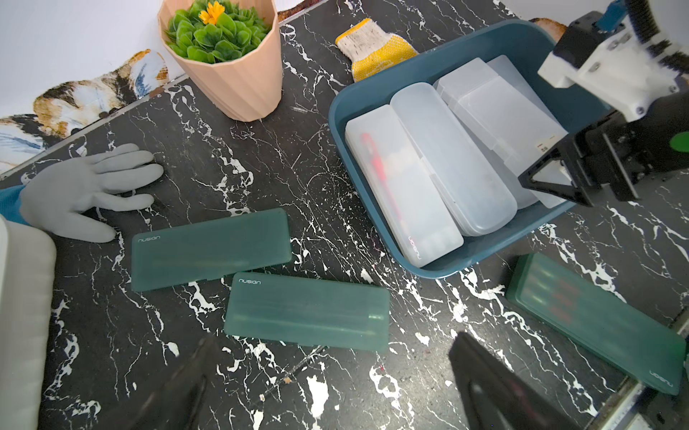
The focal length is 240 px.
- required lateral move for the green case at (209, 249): left
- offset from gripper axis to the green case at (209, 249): 0.160 m left, 0.091 m down
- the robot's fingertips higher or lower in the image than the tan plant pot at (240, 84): lower
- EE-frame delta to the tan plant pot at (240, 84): 0.115 m left, 0.084 m up, 0.260 m forward
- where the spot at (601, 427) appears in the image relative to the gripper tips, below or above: below
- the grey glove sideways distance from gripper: 0.347 m left
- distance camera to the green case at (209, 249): 0.304 m
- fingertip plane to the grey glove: 0.236 m
